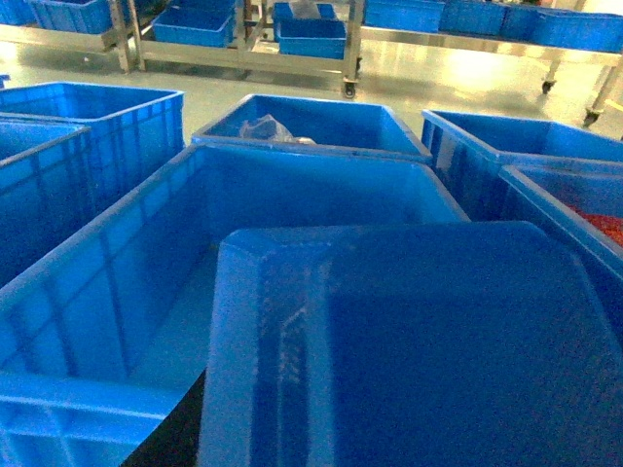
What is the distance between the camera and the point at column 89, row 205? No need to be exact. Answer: I'd estimate 58 cm.
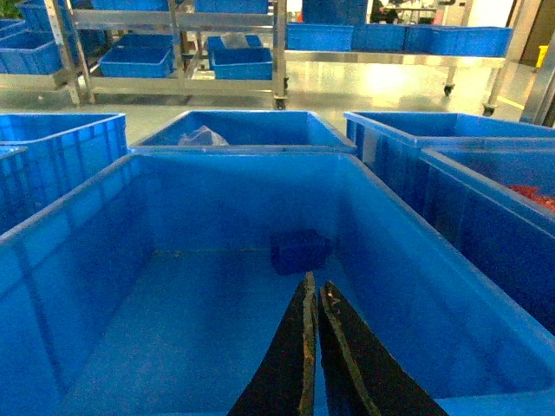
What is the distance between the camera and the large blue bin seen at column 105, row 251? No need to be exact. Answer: I'd estimate 38 cm.
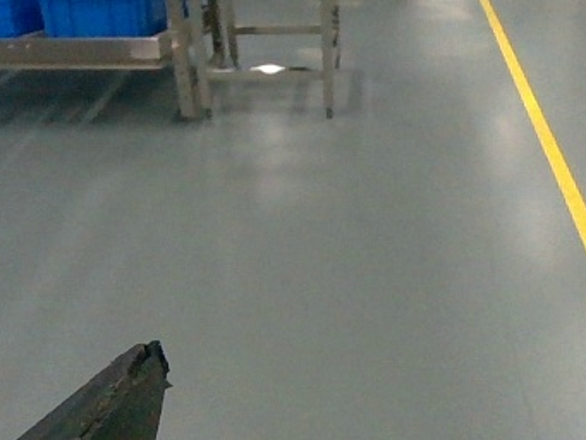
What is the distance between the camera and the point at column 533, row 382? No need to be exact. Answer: I'd estimate 142 cm.
